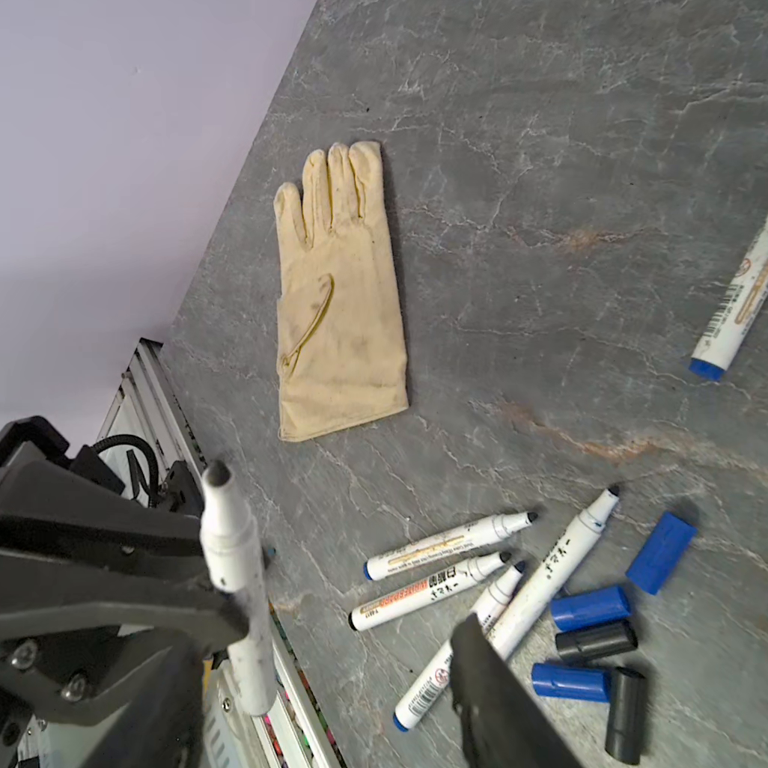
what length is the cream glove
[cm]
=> Approx. 23.5 centimetres.
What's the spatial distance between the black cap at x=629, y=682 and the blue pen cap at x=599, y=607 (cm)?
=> Approx. 3.0 centimetres.
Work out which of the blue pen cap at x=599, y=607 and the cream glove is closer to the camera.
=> The blue pen cap.
